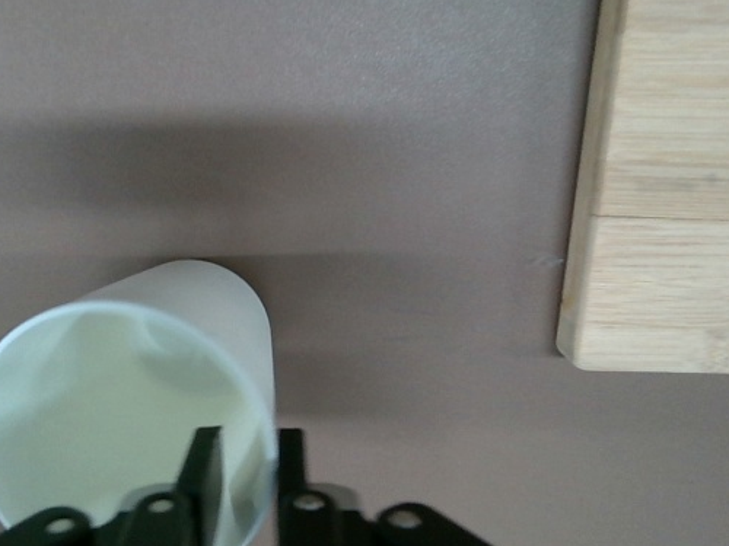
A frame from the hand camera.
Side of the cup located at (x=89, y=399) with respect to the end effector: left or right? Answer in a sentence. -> Relative to the gripper, the cup located at (x=89, y=399) is on the left.
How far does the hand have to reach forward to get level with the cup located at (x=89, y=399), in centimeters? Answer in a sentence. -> Counting only the direction the gripper points, the cup located at (x=89, y=399) is ahead of the jaw tips by 2.0 cm.
